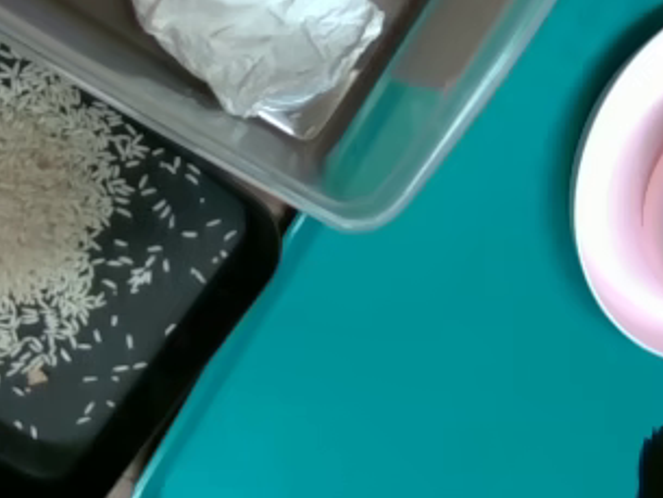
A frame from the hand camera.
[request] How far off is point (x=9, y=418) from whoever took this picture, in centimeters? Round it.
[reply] 33
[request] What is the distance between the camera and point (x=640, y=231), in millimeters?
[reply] 346
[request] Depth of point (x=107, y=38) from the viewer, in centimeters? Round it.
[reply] 28
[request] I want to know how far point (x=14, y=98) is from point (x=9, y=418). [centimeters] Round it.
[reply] 15
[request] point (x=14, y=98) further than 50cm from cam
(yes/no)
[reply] No.
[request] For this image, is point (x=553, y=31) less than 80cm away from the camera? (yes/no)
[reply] Yes.
